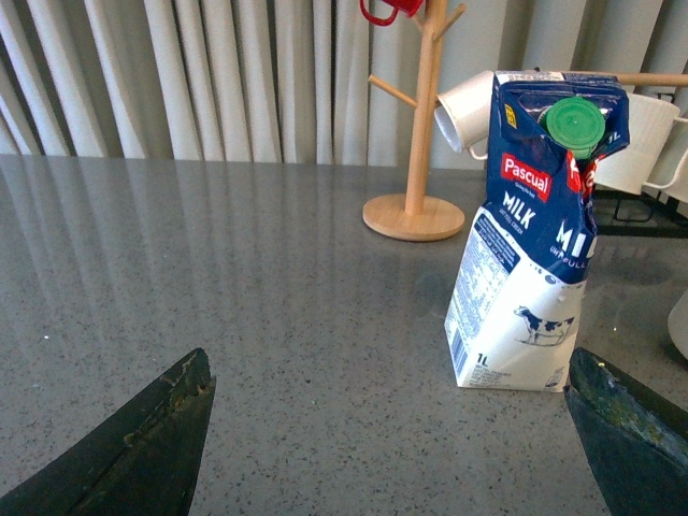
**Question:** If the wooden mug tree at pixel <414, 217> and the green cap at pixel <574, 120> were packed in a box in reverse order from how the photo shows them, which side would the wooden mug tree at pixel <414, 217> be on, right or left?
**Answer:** right

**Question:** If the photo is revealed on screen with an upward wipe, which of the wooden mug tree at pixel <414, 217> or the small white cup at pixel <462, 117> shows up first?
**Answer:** the wooden mug tree

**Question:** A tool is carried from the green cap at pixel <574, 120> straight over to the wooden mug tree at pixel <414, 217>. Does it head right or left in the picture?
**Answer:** left

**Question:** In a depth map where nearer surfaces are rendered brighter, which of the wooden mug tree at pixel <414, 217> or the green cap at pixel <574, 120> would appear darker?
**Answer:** the wooden mug tree

